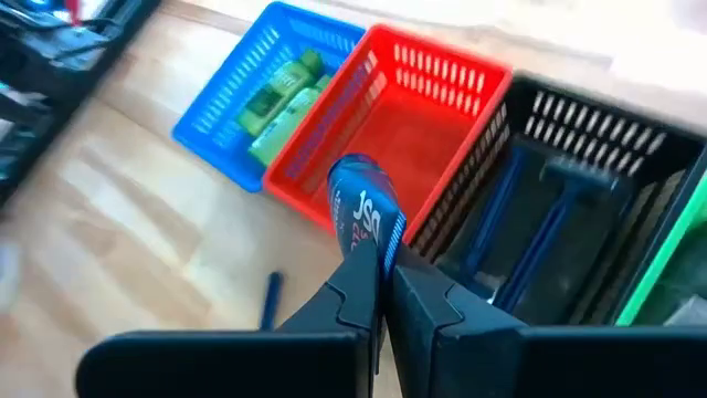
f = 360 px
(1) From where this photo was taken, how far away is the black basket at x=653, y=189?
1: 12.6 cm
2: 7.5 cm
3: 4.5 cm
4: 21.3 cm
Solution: 4
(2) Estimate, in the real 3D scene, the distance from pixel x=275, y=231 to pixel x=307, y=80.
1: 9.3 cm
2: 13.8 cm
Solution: 2
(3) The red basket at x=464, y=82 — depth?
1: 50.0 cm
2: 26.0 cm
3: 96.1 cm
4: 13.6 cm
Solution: 2
